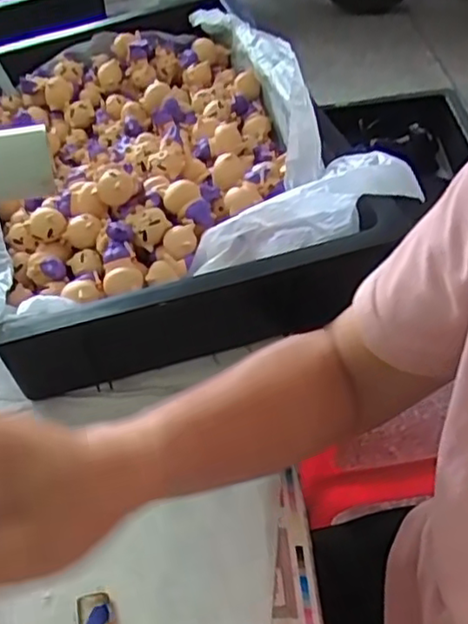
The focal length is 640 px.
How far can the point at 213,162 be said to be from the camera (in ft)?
1.90

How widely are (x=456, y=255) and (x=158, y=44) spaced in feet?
1.65

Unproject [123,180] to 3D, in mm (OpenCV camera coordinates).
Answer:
(-85, -98, 494)

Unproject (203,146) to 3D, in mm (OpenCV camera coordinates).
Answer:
(-29, -143, 590)

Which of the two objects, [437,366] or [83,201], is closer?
[437,366]

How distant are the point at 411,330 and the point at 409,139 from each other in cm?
72.9

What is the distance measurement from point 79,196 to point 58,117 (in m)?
0.20

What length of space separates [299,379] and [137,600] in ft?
0.53

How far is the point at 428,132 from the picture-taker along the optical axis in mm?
1011

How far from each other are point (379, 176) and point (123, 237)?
0.18 m

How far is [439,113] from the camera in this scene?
3.324ft

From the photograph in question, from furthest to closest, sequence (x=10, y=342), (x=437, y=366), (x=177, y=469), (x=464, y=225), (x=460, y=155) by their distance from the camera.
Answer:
1. (x=460, y=155)
2. (x=10, y=342)
3. (x=437, y=366)
4. (x=464, y=225)
5. (x=177, y=469)

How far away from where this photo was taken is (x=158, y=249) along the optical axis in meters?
0.49

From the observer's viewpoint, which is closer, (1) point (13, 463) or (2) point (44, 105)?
(1) point (13, 463)

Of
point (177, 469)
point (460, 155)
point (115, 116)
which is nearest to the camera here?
point (177, 469)

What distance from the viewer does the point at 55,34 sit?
2.344 feet

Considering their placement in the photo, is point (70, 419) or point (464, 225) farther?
point (70, 419)

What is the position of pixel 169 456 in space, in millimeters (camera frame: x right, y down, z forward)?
(-29, 65, 283)

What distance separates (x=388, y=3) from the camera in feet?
7.58

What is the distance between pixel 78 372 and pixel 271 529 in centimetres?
18.3

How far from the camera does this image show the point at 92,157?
22.77 inches

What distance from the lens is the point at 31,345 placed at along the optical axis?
1.380 feet

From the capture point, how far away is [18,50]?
71.7cm
